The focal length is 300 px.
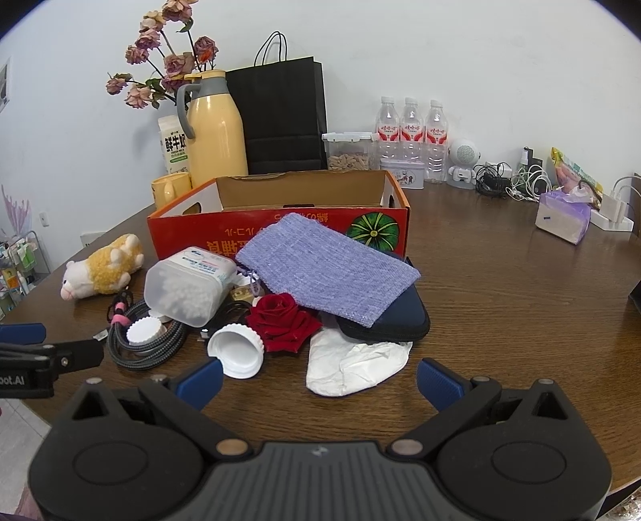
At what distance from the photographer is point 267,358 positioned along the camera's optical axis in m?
0.227

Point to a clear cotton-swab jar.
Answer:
[188,284]

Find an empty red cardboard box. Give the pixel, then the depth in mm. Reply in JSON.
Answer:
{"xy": [200, 230], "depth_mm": 335}

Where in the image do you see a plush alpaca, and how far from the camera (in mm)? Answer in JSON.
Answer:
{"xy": [100, 268], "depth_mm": 290}

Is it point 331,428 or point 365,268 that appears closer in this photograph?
point 331,428

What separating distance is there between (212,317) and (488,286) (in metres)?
0.287

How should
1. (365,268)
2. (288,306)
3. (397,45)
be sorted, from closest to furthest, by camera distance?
(288,306) < (365,268) < (397,45)

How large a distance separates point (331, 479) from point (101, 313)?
358 mm

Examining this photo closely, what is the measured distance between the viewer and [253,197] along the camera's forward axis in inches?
21.07

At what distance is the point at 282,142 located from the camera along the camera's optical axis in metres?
0.663

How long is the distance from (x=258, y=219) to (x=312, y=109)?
1.461 ft

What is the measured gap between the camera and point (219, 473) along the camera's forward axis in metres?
0.046

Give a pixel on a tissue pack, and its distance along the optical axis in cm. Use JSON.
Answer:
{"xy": [563, 216], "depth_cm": 39.1}

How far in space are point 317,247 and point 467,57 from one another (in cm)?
73.4

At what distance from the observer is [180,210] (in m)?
0.411

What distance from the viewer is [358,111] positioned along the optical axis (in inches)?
26.92

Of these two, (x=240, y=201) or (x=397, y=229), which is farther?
(x=240, y=201)

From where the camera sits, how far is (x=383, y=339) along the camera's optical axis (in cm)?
20.9

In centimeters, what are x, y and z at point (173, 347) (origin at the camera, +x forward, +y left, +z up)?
(23.2, 12.8, -5.0)

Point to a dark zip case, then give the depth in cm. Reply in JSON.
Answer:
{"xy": [384, 324], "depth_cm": 20.7}

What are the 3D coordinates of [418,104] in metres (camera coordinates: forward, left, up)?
(0.641, -0.253, 0.481)

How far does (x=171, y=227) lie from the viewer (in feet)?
1.100

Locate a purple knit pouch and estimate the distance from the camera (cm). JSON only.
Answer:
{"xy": [324, 268], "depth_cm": 26.2}
